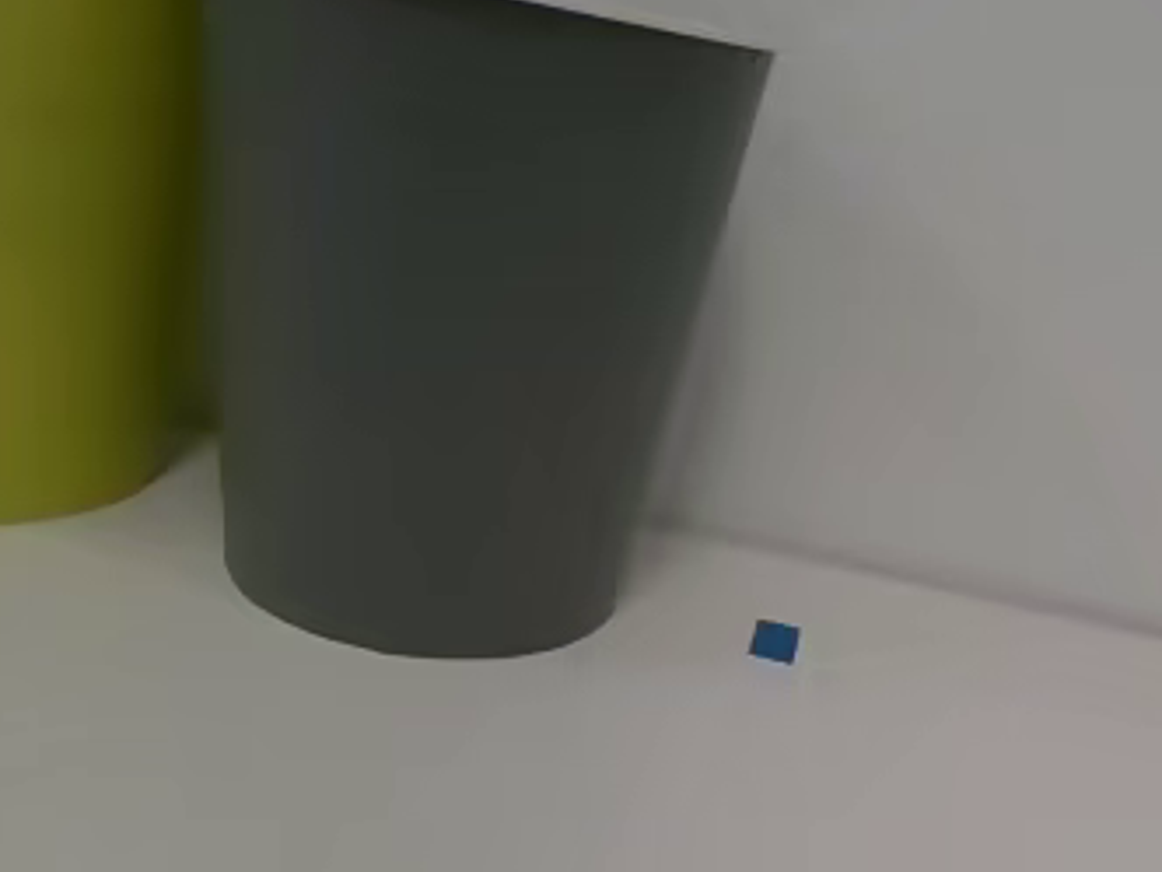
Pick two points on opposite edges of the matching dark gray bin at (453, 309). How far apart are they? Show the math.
Physical span ~ 16.4 cm
Edges: (212, 273), (677, 372)
Span in pixels = sqrt((677 - 212)**2 + (372 - 273)**2) = 475 px
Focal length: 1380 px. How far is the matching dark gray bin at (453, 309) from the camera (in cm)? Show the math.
Depth = focal length * physical span / span in pixels = 1380 * 16.4 / 475 = 47.6 cm
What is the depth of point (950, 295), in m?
0.628
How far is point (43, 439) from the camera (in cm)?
52.5
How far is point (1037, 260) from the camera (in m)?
0.619
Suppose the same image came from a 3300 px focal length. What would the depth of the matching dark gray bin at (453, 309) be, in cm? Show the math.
Depth = focal length * physical span / span in pixels = 3300 * 16.4 / 475 = 113.9 cm
